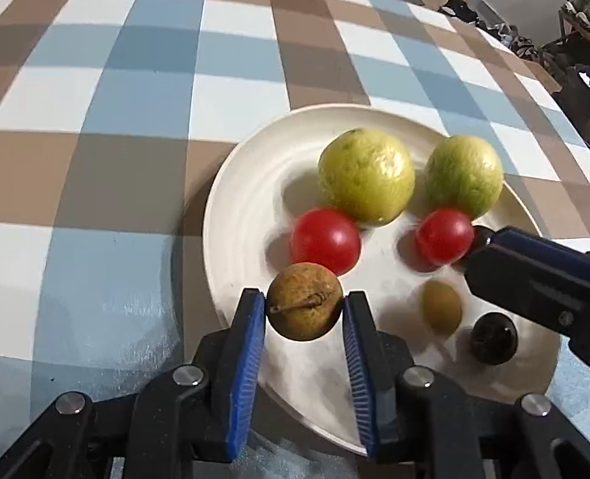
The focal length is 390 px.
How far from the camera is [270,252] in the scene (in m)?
0.183

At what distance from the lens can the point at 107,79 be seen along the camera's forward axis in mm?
221

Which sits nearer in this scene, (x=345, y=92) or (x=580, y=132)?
(x=345, y=92)

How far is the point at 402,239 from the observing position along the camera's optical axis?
20.9 cm

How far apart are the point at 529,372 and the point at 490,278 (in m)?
0.088

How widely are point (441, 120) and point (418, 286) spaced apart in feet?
0.552

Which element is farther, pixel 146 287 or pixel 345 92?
pixel 345 92

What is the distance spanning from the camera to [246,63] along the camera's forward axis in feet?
0.874

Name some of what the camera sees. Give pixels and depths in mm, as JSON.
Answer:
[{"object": "dark plum-like fruit", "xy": [494, 337], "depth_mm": 167}, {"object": "brown round fruit", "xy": [304, 292], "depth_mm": 120}, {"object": "small olive-brown fruit", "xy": [441, 307], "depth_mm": 188}, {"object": "cream plate", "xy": [237, 209], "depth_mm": 178}]

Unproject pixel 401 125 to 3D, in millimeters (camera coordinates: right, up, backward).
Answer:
(67, 71, -233)

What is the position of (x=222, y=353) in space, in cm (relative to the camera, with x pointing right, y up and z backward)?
(-1.8, -2.8, -9.3)

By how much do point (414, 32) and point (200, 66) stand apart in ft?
0.886

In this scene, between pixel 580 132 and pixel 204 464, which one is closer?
pixel 204 464

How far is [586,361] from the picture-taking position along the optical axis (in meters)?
0.094

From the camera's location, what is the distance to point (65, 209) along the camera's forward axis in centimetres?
16.8

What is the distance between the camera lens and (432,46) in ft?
1.250

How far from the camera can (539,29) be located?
1585 mm

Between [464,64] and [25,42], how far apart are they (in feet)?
1.439
